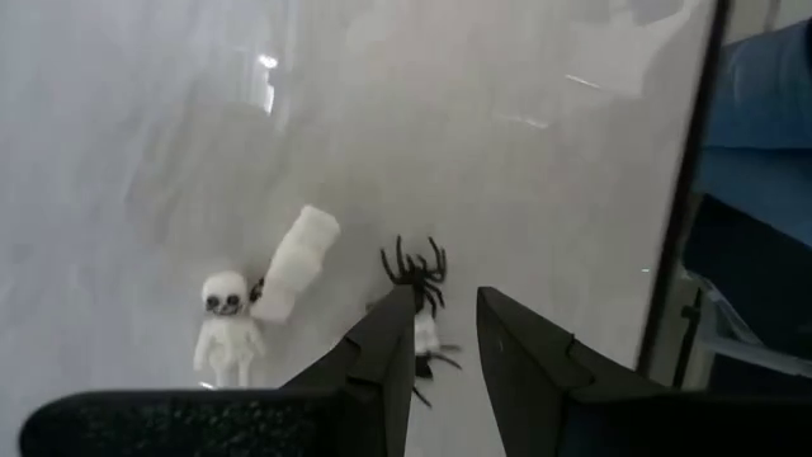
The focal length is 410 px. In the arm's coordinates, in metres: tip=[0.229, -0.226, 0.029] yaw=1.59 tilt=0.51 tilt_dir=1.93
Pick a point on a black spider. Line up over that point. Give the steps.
Black spider: at (418, 269)
Going straight down, the gripper lands at: (394, 274)
Offset right in the picture ~ 0.009 m
Offset up in the picture ~ 0.001 m
Picture right, in the arm's axes = (cos(yaw), sin(yaw)) = (cos(1.59), sin(1.59)) = (-0.019, 1.000)
Picture up, in the arm's axes = (-sin(yaw), cos(yaw)) = (-1.000, -0.019)
Move = offset right * picture right + offset up * picture up = 0.009 * (-0.019, 1.000) + 0.001 * (-1.000, -0.019) = (-0.001, 0.009) m
Target = tip + move = (0.229, -0.226) + (-0.001, 0.009) = (0.228, -0.217) m
Length of the move = sqrt((-0.001)**2 + 0.009**2) = 0.009 m
Lined up to begin with (within 0.02 m)? 0.009 < 0.02, so yes
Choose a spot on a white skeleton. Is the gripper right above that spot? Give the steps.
White skeleton: at (230, 323)
Going straight down, the gripper lands at: (394, 274)
Offset right in the picture ~ -0.051 m
Offset up in the picture ~ -0.005 m
Picture right, in the arm's axes = (cos(yaw), sin(yaw)) = (cos(1.59), sin(1.59)) = (-0.019, 1.000)
Picture up, in the arm's axes = (-sin(yaw), cos(yaw)) = (-1.000, -0.019)
Move = offset right * picture right + offset up * picture up = -0.051 * (-0.019, 1.000) + (-0.005) * (-1.000, -0.019) = (0.006, -0.051) m
Target = tip + move = (0.229, -0.226) + (0.006, -0.051) = (0.235, -0.277) m
Length of the move = sqrt(0.006**2 + (-0.051)**2) = 0.051 m
Lined up (within 0.02 m)? 0.051 >= 0.02, so no
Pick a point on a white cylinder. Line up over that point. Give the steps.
White cylinder: at (294, 259)
Going straight down, the gripper lands at: (394, 274)
Offset right in the picture ~ -0.034 m
Offset up in the picture ~ 0.011 m
Picture right, in the arm's axes = (cos(yaw), sin(yaw)) = (cos(1.59), sin(1.59)) = (-0.019, 1.000)
Picture up, in the arm's axes = (-sin(yaw), cos(yaw)) = (-1.000, -0.019)
Move = offset right * picture right + offset up * picture up = -0.034 * (-0.019, 1.000) + 0.011 * (-1.000, -0.019) = (-0.010, -0.034) m
Target = tip + move = (0.229, -0.226) + (-0.010, -0.034) = (0.219, -0.260) m
Length of the move = sqrt((-0.010)**2 + (-0.034)**2) = 0.035 m
Lined up to begin with (within 0.02 m)? 0.035 >= 0.02, so no
